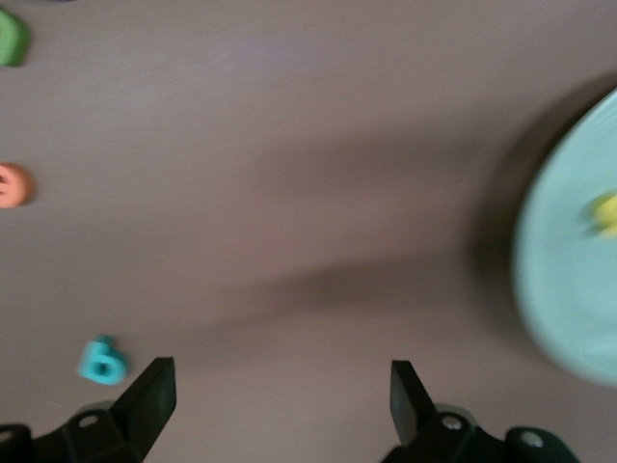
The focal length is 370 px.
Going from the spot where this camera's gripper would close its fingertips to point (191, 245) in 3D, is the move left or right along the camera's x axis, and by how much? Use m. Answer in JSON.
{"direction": "left", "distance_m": 0.063}

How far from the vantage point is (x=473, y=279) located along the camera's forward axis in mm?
238

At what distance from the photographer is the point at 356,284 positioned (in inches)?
9.44

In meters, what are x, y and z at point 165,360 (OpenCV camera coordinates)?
(-0.056, 0.049, 0.143)

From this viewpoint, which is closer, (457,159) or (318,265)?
(457,159)

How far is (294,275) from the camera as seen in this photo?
0.780ft

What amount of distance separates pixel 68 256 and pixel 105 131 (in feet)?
0.28

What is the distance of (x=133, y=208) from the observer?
224mm

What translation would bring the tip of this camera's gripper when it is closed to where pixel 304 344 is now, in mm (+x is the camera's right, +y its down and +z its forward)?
(6, 16, 90)

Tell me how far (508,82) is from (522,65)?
11 mm

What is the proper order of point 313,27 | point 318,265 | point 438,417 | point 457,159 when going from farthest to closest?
point 318,265
point 457,159
point 313,27
point 438,417

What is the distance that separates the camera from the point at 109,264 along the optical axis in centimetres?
23.5

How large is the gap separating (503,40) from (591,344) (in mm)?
197

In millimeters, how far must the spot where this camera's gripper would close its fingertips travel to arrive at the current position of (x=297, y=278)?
81

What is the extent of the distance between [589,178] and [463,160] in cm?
7.2

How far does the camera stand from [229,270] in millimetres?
237

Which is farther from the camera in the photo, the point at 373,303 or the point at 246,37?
the point at 373,303

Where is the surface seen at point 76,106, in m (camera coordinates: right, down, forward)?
(-0.131, -0.071, 0.206)

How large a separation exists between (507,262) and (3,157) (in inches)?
12.20

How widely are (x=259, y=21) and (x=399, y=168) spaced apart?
0.11 meters

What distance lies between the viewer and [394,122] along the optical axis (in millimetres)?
210

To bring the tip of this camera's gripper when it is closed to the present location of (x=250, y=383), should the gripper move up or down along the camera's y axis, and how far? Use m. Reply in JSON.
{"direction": "down", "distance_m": 0.047}

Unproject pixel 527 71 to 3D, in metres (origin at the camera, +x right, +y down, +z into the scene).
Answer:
(0.118, -0.088, 0.201)

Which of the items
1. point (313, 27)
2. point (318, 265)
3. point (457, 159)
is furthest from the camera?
point (318, 265)

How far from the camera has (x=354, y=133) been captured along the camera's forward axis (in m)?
0.21

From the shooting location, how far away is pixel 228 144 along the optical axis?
213 millimetres

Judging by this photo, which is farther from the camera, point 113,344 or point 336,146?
point 113,344
